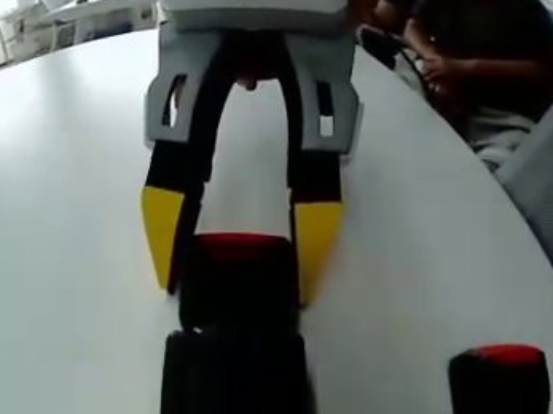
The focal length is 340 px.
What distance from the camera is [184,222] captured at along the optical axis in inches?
5.92

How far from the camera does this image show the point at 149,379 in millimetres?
123

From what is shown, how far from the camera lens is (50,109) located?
0.314 meters

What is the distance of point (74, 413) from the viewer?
0.105 m

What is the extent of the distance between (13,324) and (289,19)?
0.202 meters

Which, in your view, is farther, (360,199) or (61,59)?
(61,59)

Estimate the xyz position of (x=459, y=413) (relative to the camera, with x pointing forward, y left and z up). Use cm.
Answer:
(11.5, -8.7, -8.4)

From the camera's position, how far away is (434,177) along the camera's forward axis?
0.253m

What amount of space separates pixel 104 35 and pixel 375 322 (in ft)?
8.403

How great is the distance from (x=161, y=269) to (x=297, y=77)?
11.0 cm

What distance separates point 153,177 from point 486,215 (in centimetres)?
23.6

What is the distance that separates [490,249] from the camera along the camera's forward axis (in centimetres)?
20.4

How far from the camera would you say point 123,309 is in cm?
14.6

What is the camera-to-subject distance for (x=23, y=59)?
285.3 centimetres

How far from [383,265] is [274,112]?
0.572 ft

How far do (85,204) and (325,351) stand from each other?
0.174 metres

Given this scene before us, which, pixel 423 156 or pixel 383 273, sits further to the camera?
pixel 423 156

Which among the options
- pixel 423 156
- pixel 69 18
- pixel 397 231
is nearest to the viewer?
pixel 397 231

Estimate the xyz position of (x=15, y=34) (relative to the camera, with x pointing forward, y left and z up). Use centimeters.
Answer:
(262.9, 273.7, 221.7)

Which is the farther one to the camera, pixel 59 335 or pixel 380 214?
pixel 380 214

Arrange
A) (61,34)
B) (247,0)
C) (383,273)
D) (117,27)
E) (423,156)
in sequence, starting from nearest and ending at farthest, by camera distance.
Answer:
(247,0) < (383,273) < (423,156) < (61,34) < (117,27)

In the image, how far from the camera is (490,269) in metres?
0.190

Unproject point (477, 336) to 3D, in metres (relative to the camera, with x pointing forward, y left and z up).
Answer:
(0.153, -0.114, -0.063)
